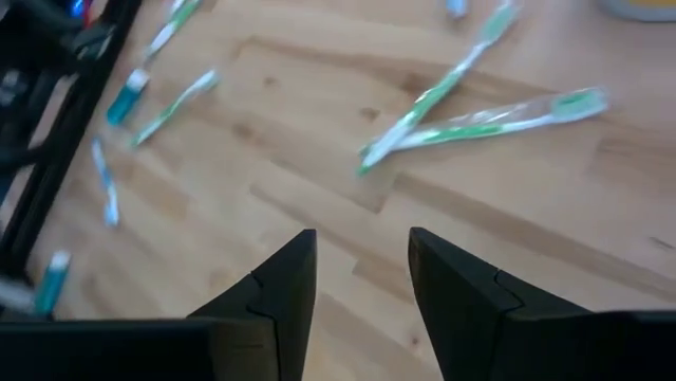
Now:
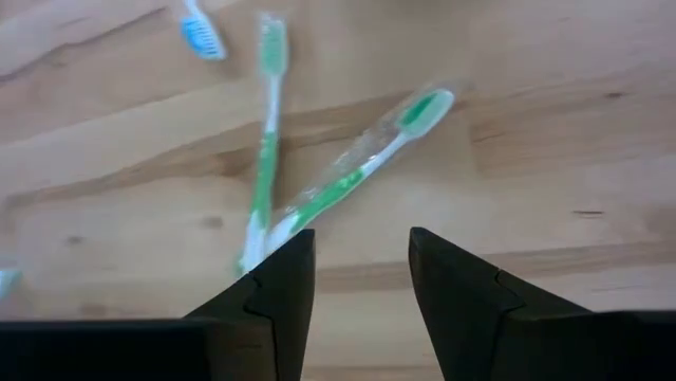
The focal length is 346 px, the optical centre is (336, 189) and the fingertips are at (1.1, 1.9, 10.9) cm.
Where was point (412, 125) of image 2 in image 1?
[563, 110]
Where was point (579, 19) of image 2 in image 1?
out of view
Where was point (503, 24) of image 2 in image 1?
out of view
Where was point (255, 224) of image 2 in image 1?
[398, 128]
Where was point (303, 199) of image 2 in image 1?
[445, 125]
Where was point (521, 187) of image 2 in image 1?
[616, 198]
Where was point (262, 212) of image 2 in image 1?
[410, 122]
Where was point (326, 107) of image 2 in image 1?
[505, 78]
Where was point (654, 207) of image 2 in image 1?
out of view
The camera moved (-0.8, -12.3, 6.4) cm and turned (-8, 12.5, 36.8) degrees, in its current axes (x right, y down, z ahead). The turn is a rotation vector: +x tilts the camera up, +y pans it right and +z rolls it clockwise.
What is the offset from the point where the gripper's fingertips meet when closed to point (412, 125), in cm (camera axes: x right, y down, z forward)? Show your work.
In image 1: (563, 110)
Lens distortion: small
Without the rotation = (563, 110) rotated by (8, -12.5, -36.8) degrees = (381, -27)
Shift in y = -27 − 125 = -152 px
Pixels from centre = -27 − 189 = -216 px
Depth = (focal length × move down − pixels from centre × move ahead) ÷ shift = (346 × (-12.3) − (-216) × 6.4) ÷ (-152) = (-4255.8 − (-1382.4)) ÷ (-152) = -2873.4 ÷ (-152) = 18.9 cm
Right of the camera = (x − centre x) × depth ÷ focal length = (412 − 336) × 18.9 ÷ 346 = 4.2 cm
Down from the camera = (y − centre y) × depth ÷ focal length = (125 − 189) × 18.9 ÷ 346 = -3.5 cm
From the fingertips = (right, down, depth) − fingertips = (4.2, -3.5, 18.9) − (1.1, 1.9, 10.9) = (3.1, -5.4, 8.0) cm
Between the fingers? no
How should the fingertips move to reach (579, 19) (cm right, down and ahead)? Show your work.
In image 1: out of view, so can't triangulate
Estimated depth ≈ 17.0 cm
Right of the camera ≈ 12.1 cm
Down from the camera ≈ -8.5 cm
From the fingertips = (right, down, depth) − fingertips = (12.1, -8.5, 17.0) − (1.1, 1.9, 10.9) = (11.0, -10.4, 6.1) cm
Between the fingers? no
